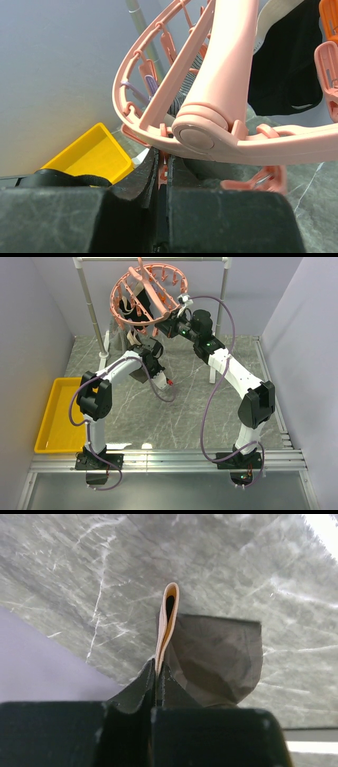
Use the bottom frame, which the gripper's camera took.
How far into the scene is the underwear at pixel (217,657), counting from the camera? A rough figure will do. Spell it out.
Twenty-six centimetres
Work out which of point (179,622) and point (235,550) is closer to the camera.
Point (235,550)
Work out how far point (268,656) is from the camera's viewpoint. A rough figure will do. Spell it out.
Twenty-three centimetres
